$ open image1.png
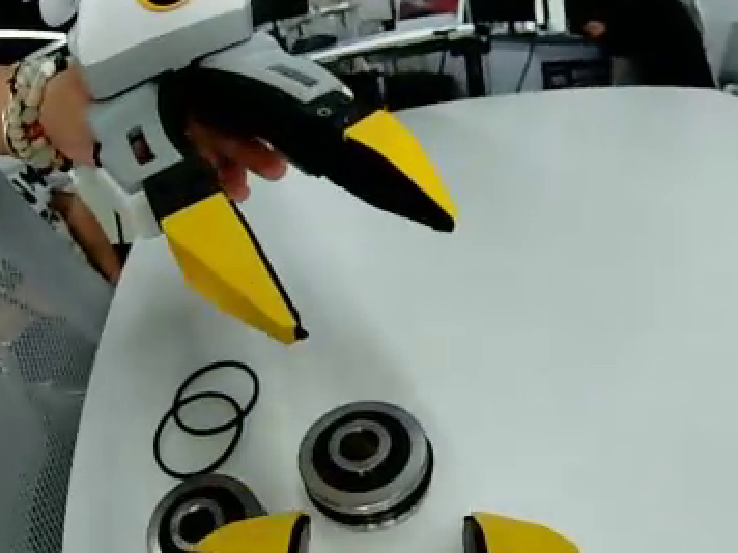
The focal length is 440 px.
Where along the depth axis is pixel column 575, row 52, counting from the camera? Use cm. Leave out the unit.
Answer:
171.5
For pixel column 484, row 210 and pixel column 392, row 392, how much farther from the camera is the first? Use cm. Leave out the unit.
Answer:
12.3
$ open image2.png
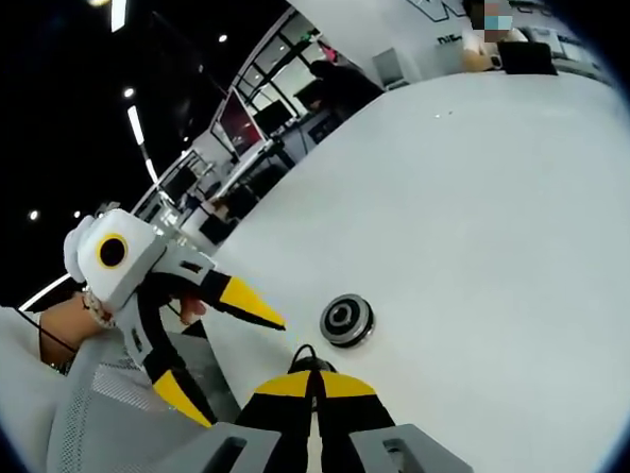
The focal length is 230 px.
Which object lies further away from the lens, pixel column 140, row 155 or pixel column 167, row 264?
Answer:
pixel column 140, row 155
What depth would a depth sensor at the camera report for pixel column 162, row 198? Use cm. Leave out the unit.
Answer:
437.0
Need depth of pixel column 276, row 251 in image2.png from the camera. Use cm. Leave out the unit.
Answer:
35.1
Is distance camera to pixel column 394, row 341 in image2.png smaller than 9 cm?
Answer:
no
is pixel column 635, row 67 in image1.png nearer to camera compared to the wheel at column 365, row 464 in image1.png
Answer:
no
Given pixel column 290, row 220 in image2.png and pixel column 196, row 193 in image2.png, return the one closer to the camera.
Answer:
pixel column 290, row 220 in image2.png
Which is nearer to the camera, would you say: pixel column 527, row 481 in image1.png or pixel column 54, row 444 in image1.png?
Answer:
pixel column 527, row 481 in image1.png
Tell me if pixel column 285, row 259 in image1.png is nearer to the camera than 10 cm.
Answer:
no
